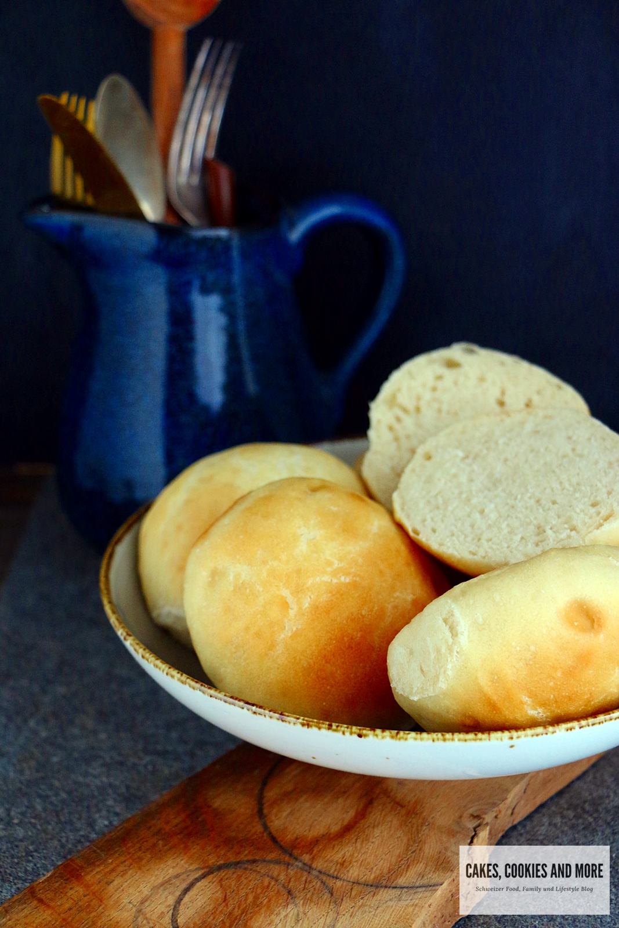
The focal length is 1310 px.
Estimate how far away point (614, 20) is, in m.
0.628
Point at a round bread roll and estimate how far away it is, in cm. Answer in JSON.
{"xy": [306, 601], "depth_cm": 48.0}
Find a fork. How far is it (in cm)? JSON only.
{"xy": [201, 127], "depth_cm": 66.1}
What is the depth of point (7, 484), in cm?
81.1
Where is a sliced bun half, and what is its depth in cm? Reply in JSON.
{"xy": [449, 403], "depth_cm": 57.6}
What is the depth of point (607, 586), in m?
0.450
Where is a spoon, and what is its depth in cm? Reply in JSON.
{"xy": [131, 143], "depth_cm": 62.7}
